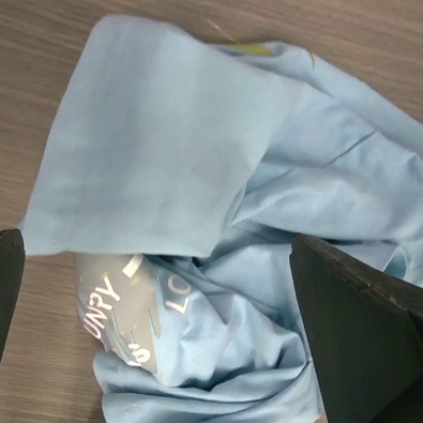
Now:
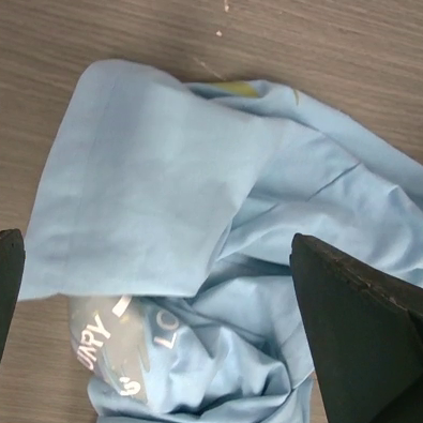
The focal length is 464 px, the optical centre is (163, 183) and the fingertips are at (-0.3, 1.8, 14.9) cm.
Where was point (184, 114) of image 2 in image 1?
[199, 65]
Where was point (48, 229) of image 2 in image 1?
[58, 182]
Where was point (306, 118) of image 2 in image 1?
[322, 83]
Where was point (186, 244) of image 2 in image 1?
[201, 201]
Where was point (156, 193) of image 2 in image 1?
[170, 146]
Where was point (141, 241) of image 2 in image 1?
[154, 195]
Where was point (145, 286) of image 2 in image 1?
[157, 243]
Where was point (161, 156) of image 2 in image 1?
[174, 108]
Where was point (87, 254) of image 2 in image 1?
[97, 208]
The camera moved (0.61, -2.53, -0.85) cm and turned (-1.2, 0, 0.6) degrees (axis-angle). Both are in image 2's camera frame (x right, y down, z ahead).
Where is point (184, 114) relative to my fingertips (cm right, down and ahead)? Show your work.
Match in image 1: (199, 65)
Lens distortion: small
With the camera's turn undone = (199, 65) rotated by (1.2, 0, -0.6) degrees = (198, 54)
Disparity in y = 54 − 114 = -60 px
Pixels from centre = 54 − 183 = -129 px
Depth = (focal length × move down − pixels from centre × move ahead) / disparity = (464 × (-2.53) − (-129) × (-0.85)) / (-60) = (-1173.92 − 109.65) / (-60) = -1283.57 / (-60) = 21.4 cm
Right of the camera = (x − centre x) × depth / focal length = (184 − 163) × 21.4 / 464 = 1.0 cm
Down from the camera = (y − centre y) × depth / focal length = (114 − 183) × 21.4 / 464 = -3.2 cm
From the fingertips = (right, down, depth) − fingertips = (1.0, -3.2, 21.4) − (-0.3, 1.8, 14.9) = (1.3, -5.0, 6.5) cm
Would closing now pinch that exact spot? no
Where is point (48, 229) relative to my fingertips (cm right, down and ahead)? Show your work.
Match in image 1: (58, 182)
Lens distortion: small
With the camera's turn undone = (58, 182) rotated by (1.2, 0, -0.6) degrees = (58, 173)
Disparity in y = 173 − 229 = -56 px
Pixels from centre = 173 − 183 = -10 px
Depth = (focal length × move down − pixels from centre × move ahead) / disparity = (464 × (-2.53) − (-10) × (-0.85)) / (-56) = (-1173.92 − 8.5) / (-56) = -1182.42 / (-56) = 21.1 cm
Right of the camera = (x − centre x) × depth / focal length = (48 − 163) × 21.1 / 464 = -5.2 cm
Down from the camera = (y − centre y) × depth / focal length = (229 − 183) × 21.1 / 464 = 2.1 cm
From the fingertips = (right, down, depth) − fingertips = (-5.2, 2.1, 21.1) − (-0.3, 1.8, 14.9) = (-4.9, 0.3, 6.2) cm
Would closing now pinch that exact spot? no
